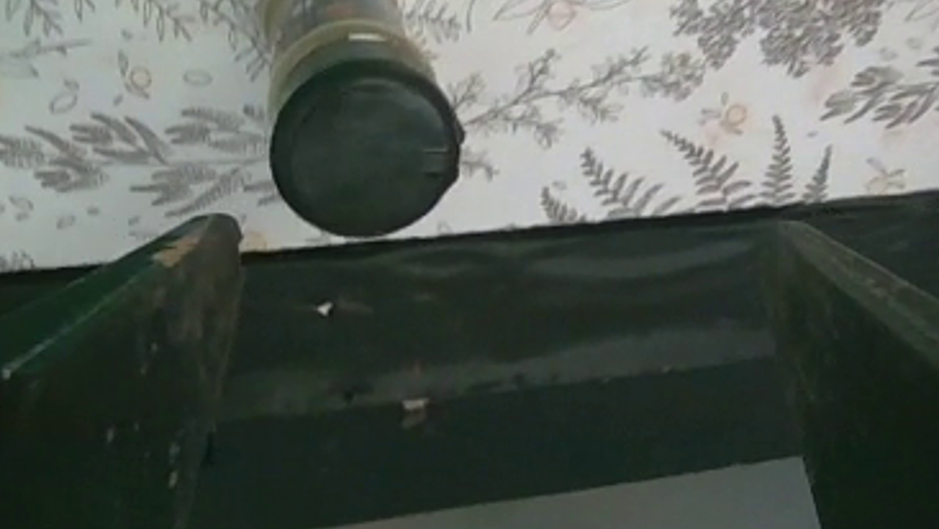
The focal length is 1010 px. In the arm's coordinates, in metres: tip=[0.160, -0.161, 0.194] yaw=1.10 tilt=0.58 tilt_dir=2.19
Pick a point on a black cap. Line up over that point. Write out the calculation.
Black cap: at (365, 137)
Where the gripper would land: (409, 95)
Offset right in the image ~ -0.010 m
Offset up in the image ~ -0.009 m
Image right, in the arm's axes = (cos(yaw), sin(yaw)) = (cos(1.10), sin(1.10)) = (0.454, 0.891)
Image up, in the arm's axes = (-sin(yaw), cos(yaw)) = (-0.891, 0.454)
Move = offset right * image right + offset up * image up = -0.010 * (0.454, 0.891) + (-0.009) * (-0.891, 0.454) = (0.003, -0.013) m
Target = tip + move = (0.160, -0.161) + (0.003, -0.013) = (0.163, -0.174) m
Length of the move = sqrt(0.003**2 + (-0.013)**2) = 0.013 m
Already lined up (within 0.02 m)? 0.013 < 0.02, so yes
